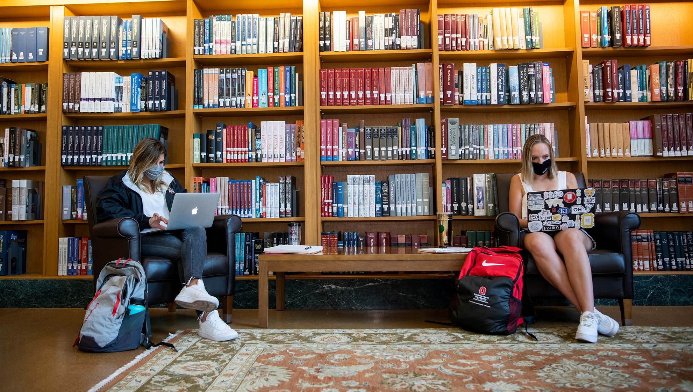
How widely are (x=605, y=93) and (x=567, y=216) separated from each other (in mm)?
1425

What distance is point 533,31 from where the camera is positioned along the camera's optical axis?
11.4ft

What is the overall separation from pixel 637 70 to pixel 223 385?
11.6 ft

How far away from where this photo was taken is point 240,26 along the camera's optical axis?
359cm

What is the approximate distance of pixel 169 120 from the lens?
3846mm

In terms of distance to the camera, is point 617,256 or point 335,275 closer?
point 617,256

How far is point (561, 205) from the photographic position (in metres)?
2.57

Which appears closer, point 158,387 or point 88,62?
point 158,387

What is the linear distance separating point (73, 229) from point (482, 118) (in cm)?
336

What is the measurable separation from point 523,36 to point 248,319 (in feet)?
9.12

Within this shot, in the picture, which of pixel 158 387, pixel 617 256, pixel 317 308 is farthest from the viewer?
pixel 317 308

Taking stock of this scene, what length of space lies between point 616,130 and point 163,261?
10.6 feet

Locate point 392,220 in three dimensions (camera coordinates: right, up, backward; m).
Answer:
(0.36, -0.20, -3.69)

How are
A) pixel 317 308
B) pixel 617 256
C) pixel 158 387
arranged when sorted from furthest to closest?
1. pixel 317 308
2. pixel 617 256
3. pixel 158 387

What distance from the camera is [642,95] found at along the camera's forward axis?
3.47 meters

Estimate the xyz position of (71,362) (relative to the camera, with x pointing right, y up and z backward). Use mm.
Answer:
(-1144, -693, -1966)

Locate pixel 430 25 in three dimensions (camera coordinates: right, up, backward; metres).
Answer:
(0.64, 1.30, -3.58)

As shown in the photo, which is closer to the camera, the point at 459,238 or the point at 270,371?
the point at 270,371

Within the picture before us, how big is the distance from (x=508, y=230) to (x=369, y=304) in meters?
1.15

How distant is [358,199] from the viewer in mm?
3482

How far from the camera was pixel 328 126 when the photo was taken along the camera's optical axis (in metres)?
3.51

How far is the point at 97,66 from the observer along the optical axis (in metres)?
3.74

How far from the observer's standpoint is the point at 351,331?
2441 millimetres
